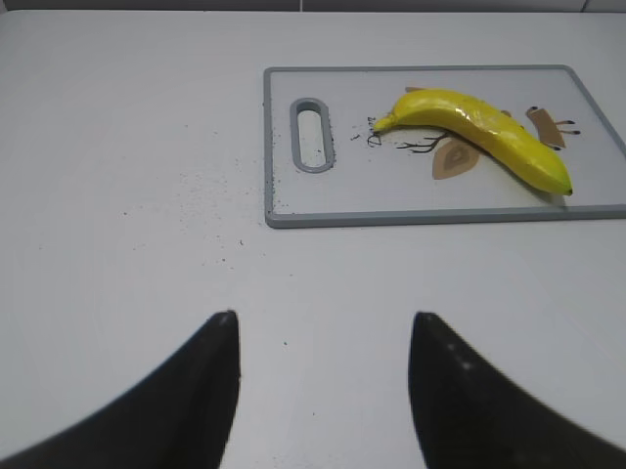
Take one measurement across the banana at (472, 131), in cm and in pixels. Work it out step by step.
Actual span ≈ 16.3 cm
Edges: (395, 104), (562, 163)
Span in the image = √((562 - 395)² + (163 - 104)²) = 177 px
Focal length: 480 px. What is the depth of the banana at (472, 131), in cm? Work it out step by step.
Depth = focal length × actual span / span in the image = 480 × 16.3 / 177 = 44.2 cm
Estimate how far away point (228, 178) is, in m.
0.459
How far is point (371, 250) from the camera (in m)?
0.408
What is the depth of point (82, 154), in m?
0.477
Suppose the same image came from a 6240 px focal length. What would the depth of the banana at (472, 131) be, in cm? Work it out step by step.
Depth = focal length × actual span / span in the image = 6240 × 16.3 / 177 = 574.6 cm
